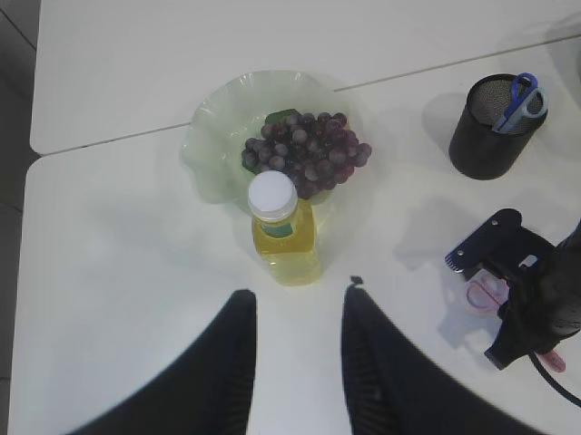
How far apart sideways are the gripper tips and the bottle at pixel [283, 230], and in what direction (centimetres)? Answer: left by 1.1
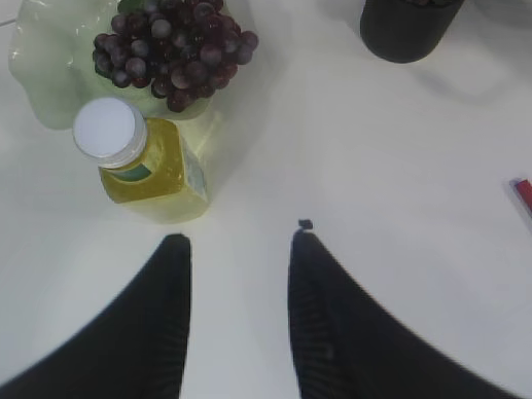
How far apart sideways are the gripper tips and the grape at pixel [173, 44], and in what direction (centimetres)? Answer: left by 5.7
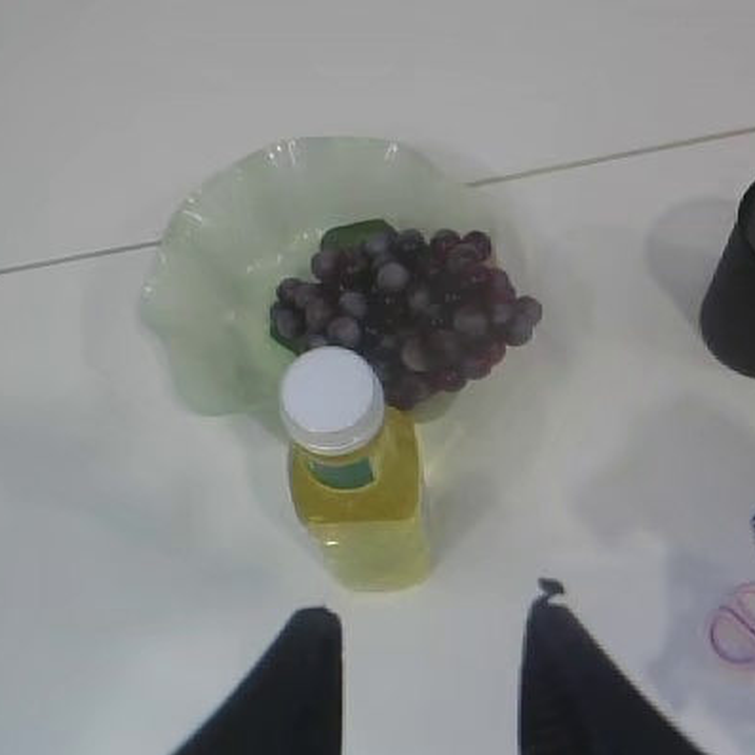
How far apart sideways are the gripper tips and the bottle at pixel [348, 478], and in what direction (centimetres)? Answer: left by 3.3
